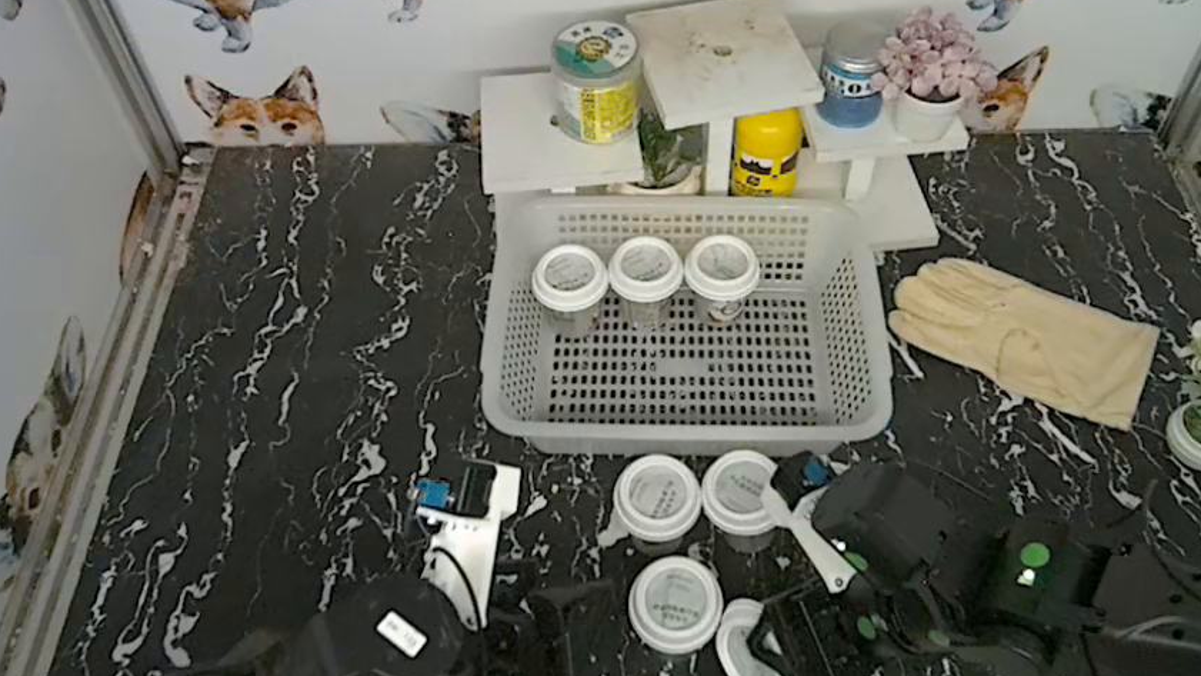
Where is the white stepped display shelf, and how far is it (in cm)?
(704, 66), 98.7 cm
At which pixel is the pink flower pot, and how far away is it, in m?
(927, 66), 0.943 m
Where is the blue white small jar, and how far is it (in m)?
(850, 96), 0.998 m
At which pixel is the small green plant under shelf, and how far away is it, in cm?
(670, 155), 111.9 cm
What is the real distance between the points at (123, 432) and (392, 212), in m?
0.349
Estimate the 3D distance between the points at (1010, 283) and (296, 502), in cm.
73.2
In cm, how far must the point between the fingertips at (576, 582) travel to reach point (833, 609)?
17.3
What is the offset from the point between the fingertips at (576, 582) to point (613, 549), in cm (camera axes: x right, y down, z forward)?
2.0, 4.8, 23.4
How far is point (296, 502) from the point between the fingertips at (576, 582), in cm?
37.6
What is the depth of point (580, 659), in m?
0.630
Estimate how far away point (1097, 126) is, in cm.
127.4
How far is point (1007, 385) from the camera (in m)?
1.026
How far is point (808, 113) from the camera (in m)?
1.048
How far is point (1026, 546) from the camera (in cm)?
59.6
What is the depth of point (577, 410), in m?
1.010
